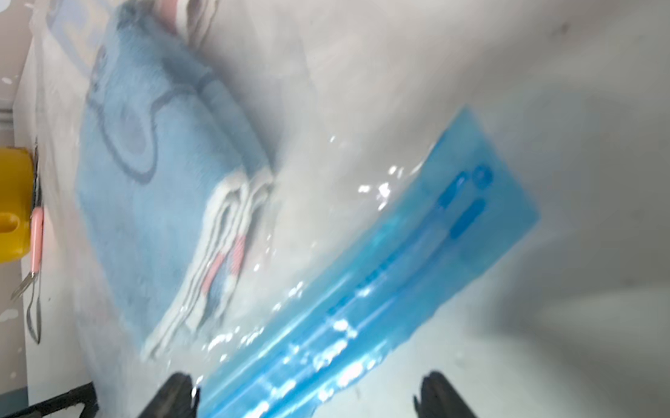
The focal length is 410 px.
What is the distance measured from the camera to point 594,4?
0.092 meters

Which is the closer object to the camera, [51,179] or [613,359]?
[613,359]

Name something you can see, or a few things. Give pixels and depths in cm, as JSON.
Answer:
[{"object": "towel", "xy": [156, 193], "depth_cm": 18.8}, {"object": "strip", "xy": [389, 256], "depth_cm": 13.5}]

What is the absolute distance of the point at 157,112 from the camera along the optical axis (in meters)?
0.172

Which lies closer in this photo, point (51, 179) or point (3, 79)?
point (51, 179)

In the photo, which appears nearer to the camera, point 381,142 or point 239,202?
point 381,142

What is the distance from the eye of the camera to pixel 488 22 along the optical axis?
4.22 inches

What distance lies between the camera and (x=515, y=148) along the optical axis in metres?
0.107

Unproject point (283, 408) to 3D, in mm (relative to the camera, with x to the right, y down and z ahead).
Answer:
(-22, 75, 177)

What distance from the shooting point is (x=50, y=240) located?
0.493 meters

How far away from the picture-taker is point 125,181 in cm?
20.8

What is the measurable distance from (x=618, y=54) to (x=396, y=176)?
6.3cm

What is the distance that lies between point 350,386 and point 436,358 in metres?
0.039

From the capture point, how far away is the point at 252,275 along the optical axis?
7.48 inches

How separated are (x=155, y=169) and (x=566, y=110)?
0.532 feet

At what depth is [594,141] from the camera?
9.5 cm

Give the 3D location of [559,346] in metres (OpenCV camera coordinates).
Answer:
(0.053, 0.030, 0.106)

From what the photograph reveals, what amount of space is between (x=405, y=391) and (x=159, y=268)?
0.128 m
